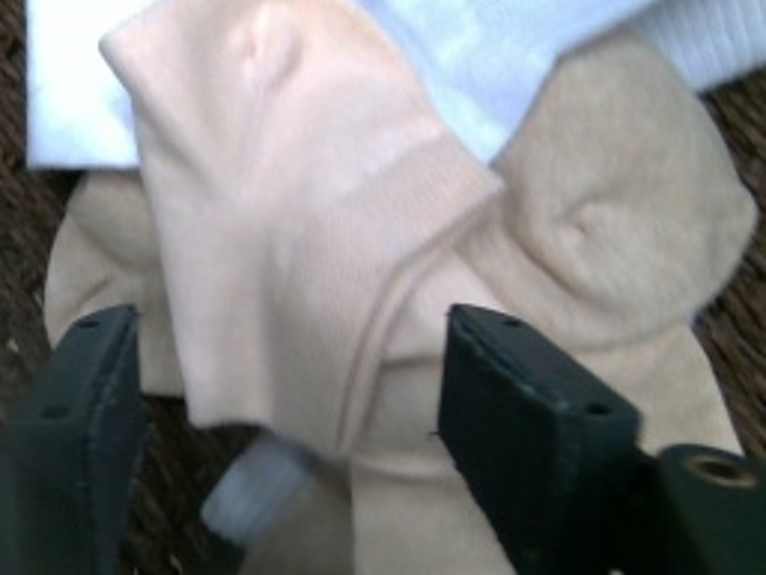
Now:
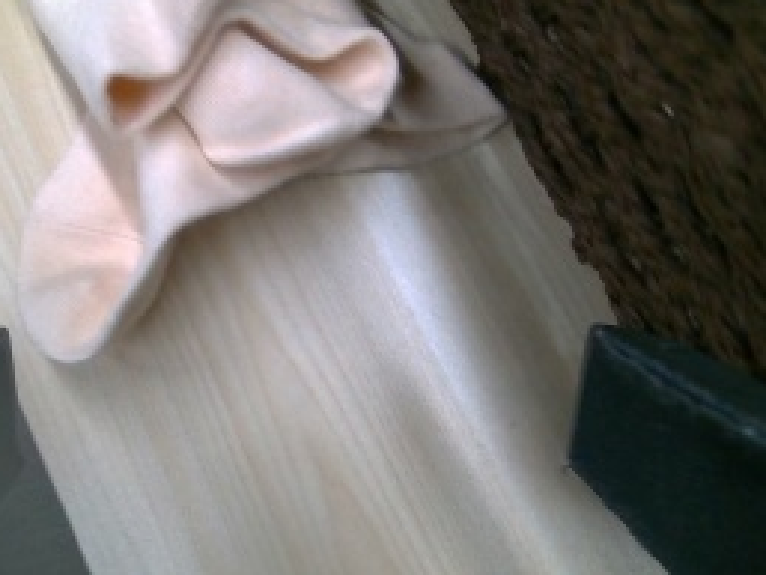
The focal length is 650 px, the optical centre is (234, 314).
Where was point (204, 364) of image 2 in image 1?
out of view
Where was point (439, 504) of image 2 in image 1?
out of view
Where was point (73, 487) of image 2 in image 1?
out of view
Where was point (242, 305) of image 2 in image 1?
out of view
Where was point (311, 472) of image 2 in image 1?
out of view
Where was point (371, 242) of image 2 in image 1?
out of view
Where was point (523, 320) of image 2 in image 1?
out of view
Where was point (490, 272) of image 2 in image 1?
out of view
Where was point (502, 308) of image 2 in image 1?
out of view
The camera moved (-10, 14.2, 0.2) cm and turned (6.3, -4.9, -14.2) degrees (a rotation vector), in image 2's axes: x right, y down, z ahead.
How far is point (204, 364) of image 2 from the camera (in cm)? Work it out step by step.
In image 1: out of view, so can't triangulate
Depth by eye ≈ 17.9 cm
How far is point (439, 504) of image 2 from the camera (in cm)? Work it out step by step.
In image 1: out of view, so can't triangulate
Depth by eye ≈ 16.6 cm
